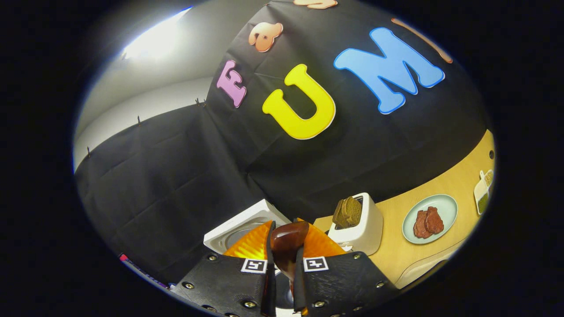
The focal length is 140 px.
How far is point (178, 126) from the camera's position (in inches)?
35.03

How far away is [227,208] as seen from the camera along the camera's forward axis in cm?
85.0

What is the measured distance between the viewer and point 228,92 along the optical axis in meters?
0.775

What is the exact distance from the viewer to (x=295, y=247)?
3.45 inches

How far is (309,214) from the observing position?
34.03 inches

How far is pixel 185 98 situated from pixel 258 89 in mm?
1808

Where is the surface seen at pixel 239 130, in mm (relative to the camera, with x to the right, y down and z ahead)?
(-282, -229, 885)

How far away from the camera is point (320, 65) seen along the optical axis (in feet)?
1.327

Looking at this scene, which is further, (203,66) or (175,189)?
(203,66)

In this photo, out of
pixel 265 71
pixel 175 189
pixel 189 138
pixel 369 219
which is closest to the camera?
pixel 369 219

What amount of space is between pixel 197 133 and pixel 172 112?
1.236ft

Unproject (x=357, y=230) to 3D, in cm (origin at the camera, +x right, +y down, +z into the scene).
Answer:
(20.9, 21.8, 31.2)

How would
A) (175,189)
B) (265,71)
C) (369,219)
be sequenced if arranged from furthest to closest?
(175,189), (265,71), (369,219)

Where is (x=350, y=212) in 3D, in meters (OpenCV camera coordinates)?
(0.200, 0.172, 0.358)

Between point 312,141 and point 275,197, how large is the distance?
575mm

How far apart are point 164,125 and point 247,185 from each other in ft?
2.980

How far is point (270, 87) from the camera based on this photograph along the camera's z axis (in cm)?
59.1

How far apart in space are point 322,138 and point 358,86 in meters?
0.290

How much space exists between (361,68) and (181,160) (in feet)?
3.791

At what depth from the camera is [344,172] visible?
22.82 inches

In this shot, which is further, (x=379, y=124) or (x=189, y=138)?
(x=189, y=138)

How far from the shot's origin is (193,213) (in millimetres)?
727

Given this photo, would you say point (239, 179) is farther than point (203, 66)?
No
